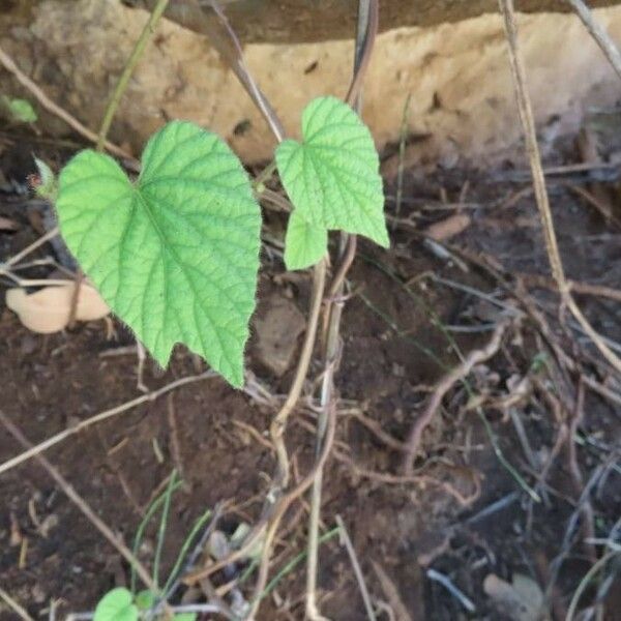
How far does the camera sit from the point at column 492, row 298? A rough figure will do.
0.58 metres.
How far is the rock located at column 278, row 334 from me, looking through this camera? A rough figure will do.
0.53 metres.
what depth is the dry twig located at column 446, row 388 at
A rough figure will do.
0.54 metres.
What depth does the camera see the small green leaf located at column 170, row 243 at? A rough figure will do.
0.36 metres.
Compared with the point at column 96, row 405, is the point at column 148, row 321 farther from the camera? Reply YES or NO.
NO.
